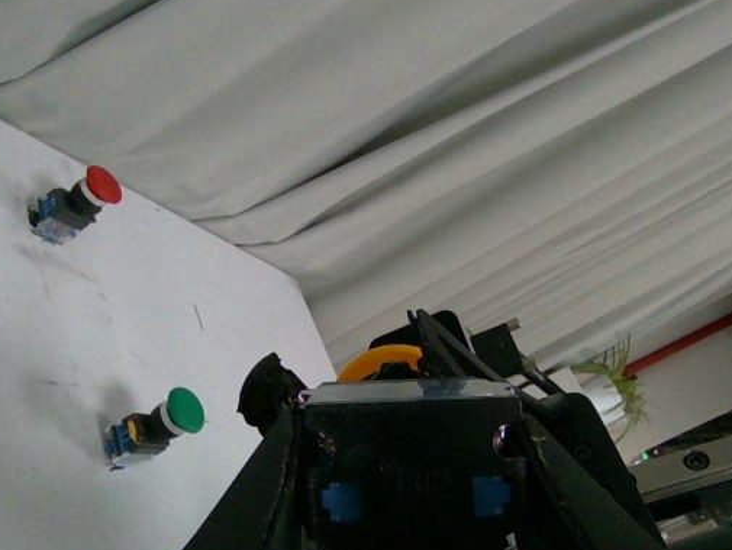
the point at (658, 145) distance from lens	96.1 cm
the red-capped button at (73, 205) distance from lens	49.2 cm
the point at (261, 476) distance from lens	7.6 cm
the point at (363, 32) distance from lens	59.3 cm
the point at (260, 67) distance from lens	58.0 cm
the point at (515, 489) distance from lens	8.3 cm
